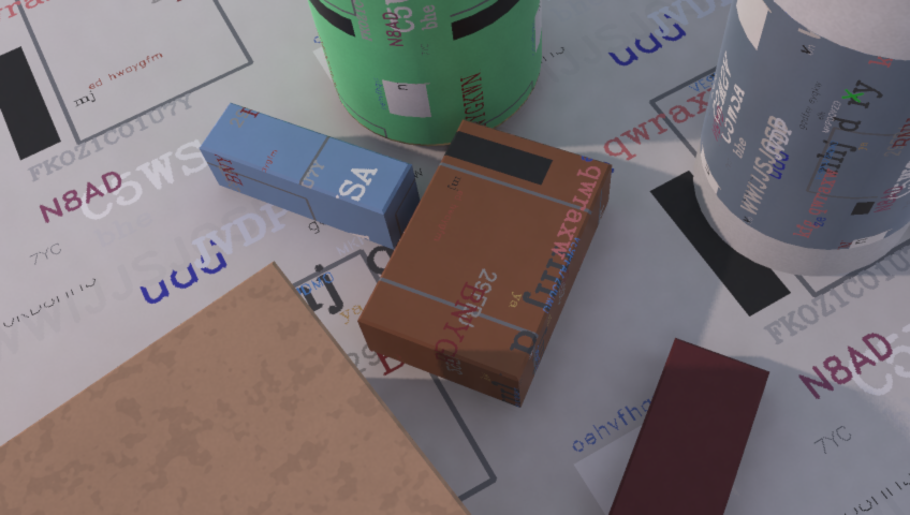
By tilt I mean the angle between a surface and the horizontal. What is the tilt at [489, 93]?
Approx. 90 deg
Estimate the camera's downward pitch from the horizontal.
Approx. 61 deg
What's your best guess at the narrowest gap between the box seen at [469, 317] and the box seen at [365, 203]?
Approx. 0.007 metres
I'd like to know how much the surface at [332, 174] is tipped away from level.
Approx. 0 deg
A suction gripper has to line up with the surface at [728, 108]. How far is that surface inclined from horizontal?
Approx. 90 deg
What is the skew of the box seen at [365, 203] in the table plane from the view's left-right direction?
Approx. 25 deg
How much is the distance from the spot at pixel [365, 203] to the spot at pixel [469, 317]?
Approx. 0.044 metres
